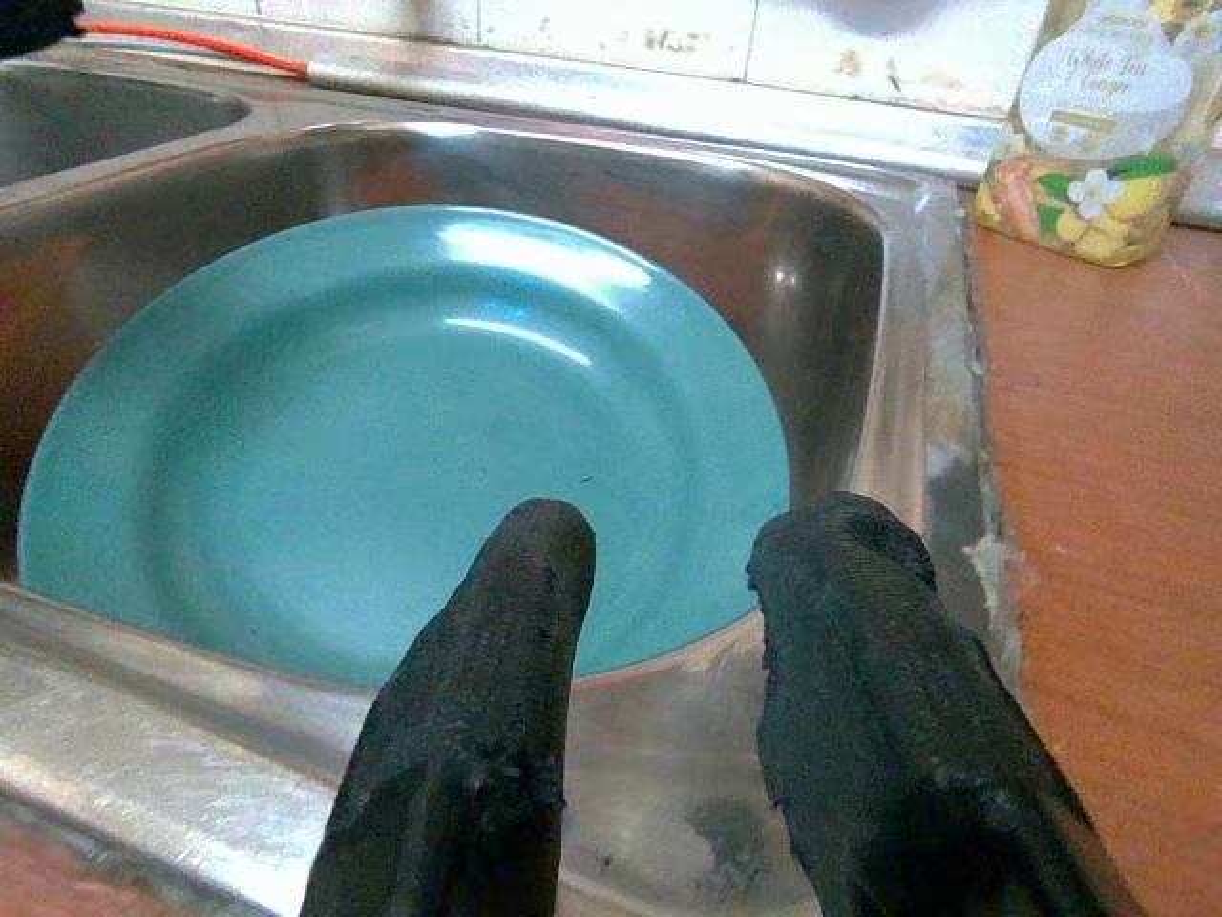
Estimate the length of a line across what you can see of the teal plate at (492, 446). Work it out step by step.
True size ≈ 21.8 cm
Endpoints: (41, 446), (783, 446)
Size in the image = 783 - 41 = 742 px
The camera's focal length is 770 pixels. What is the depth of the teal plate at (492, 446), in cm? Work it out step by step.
Depth = focal length · true size / size in the image = 770 · 21.8 / 742 = 22.6 cm
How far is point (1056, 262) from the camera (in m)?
0.338
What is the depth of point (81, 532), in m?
0.205
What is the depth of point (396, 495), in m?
0.246
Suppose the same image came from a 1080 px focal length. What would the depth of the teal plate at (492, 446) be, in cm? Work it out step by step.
Depth = focal length · true size / size in the image = 1080 · 21.8 / 742 = 31.7 cm
